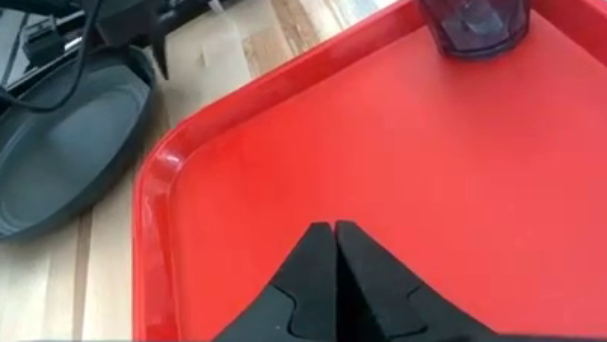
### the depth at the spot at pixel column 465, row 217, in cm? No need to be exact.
approx. 28 cm

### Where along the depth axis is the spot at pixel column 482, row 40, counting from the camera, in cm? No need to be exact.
approx. 33 cm

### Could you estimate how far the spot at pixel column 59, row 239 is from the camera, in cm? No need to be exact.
approx. 42 cm

